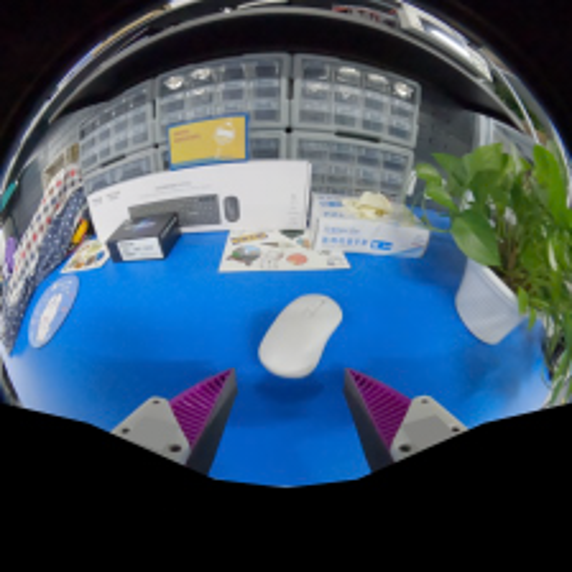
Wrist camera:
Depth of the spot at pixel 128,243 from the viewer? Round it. 33 cm
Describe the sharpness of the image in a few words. Slightly blurry, low resolution
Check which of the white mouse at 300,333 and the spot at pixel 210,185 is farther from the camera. The spot at pixel 210,185
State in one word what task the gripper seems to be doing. Grasping
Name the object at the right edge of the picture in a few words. Green plant in a white pot
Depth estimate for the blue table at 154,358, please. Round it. 22 cm
